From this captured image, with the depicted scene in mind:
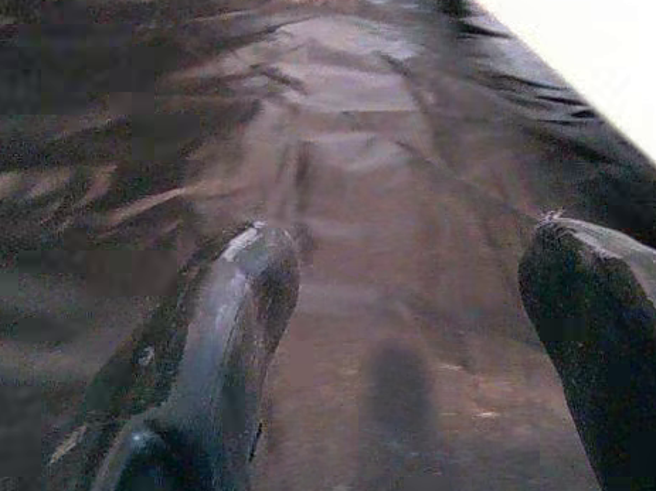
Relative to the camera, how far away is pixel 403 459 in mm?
140

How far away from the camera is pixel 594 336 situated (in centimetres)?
7.6

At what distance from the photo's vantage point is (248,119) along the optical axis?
249 mm

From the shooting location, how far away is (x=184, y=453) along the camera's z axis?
0.204 feet

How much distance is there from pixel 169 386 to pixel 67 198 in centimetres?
14.6

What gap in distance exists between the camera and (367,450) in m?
0.14

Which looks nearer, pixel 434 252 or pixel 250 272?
pixel 250 272

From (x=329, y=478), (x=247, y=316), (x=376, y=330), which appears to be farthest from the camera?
(x=376, y=330)

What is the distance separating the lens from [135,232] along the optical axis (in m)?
0.18

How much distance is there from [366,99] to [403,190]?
8.2 centimetres

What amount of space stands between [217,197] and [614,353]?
0.15 m

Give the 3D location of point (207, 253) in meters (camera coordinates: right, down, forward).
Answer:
(-0.017, 0.001, 0.085)

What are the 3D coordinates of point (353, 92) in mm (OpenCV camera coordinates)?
(13, -77, 286)

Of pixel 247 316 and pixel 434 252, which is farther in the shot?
pixel 434 252

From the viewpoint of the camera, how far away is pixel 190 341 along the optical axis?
6.8cm

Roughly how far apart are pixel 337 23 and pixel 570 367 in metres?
0.33

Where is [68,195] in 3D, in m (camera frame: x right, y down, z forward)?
(-0.083, -0.016, 0.190)

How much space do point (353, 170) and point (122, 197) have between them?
0.09 metres

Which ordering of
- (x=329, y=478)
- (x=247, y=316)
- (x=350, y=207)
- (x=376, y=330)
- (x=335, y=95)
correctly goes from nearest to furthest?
(x=247, y=316) → (x=329, y=478) → (x=376, y=330) → (x=350, y=207) → (x=335, y=95)

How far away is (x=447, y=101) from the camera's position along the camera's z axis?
28.7 centimetres

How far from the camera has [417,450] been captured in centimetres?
14.2

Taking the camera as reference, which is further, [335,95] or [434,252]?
[335,95]

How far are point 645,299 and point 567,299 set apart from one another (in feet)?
0.06
